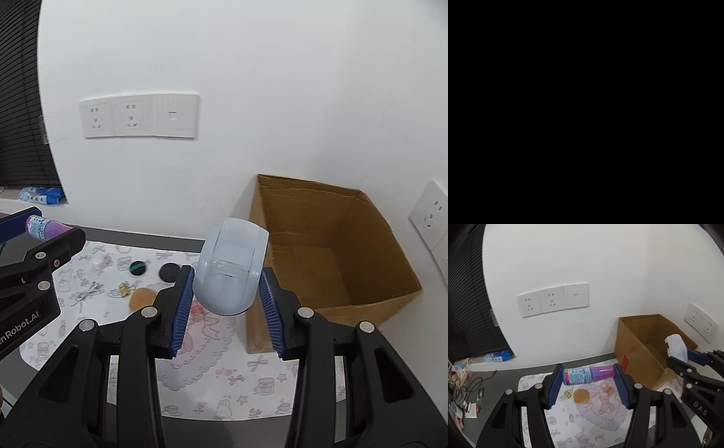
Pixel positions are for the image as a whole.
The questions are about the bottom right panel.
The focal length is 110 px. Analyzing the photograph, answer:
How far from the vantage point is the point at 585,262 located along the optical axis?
272mm

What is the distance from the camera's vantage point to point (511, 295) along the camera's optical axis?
0.269m

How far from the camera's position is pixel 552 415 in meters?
0.311

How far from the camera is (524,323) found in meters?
0.346

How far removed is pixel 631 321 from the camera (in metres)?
0.457

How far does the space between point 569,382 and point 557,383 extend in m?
0.017

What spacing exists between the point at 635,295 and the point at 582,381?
1.351ft

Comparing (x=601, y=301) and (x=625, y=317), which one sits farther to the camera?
(x=625, y=317)

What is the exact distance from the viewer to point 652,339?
558mm

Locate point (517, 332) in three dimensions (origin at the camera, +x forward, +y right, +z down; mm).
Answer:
(357, -286, -24)

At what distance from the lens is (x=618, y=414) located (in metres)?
0.313

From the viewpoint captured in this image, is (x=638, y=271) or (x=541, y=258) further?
(x=638, y=271)

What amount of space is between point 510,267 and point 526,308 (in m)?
0.159

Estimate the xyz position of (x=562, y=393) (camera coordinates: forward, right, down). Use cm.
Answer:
(39.1, -11.1, 23.4)

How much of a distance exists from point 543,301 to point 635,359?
376mm

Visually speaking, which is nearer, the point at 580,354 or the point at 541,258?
the point at 541,258

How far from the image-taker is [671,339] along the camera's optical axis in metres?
0.134
